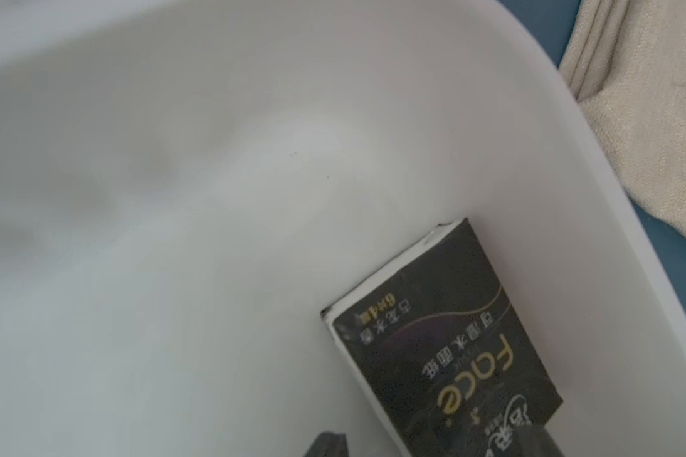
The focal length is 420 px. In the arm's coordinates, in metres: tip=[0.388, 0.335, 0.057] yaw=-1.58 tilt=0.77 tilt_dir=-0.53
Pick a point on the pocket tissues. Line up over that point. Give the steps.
Pocket tissues: at (443, 363)
Going straight down, the gripper lands at: (382, 426)
Error right in the image ≈ 0.016 m
Error up in the image ≈ 0.013 m
Image right, in the arm's axes = (cos(yaw), sin(yaw)) = (cos(-1.58), sin(-1.58)) = (-0.009, -1.000)
Image up, in the arm's axes = (-sin(yaw), cos(yaw)) = (1.000, -0.009)
Move = error right * image right + error up * image up = 0.016 * (-0.009, -1.000) + 0.013 * (1.000, -0.009) = (0.013, -0.016) m
Goal = tip + move = (0.388, 0.335) + (0.013, -0.016) = (0.401, 0.319) m
Distance to move = sqrt(0.013^2 + (-0.016)^2) = 0.021 m
Lined up already (within 0.02 m)? 0.021 >= 0.02, so no
